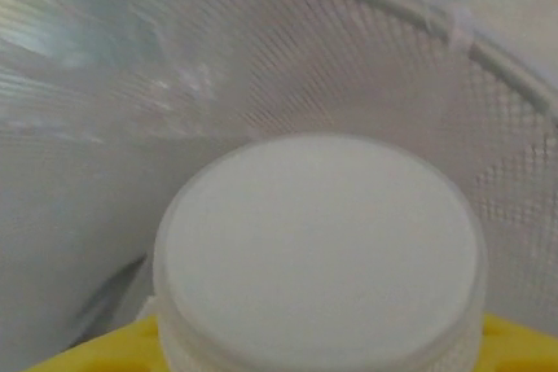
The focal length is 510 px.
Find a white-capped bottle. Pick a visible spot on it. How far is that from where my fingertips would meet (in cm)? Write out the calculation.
Where the fingertips would meet: pixel (320, 334), depth ≈ 9.3 cm
White-capped bottle: pixel (321, 270), depth ≈ 5.6 cm
Ahead = object depth - fingertip depth = 5.6 - 9.3 = -3.7 cm
Right of the fingertips ≈ 0.0 cm
Down from the fingertips ≈ -2.1 cm
Distance = √(ahead² + right² + down²) = √((-3.7)² + 0.0² + (-2.1)²) = 4.3 cm
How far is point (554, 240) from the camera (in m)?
0.14
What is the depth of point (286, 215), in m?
0.06
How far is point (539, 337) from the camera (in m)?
0.08
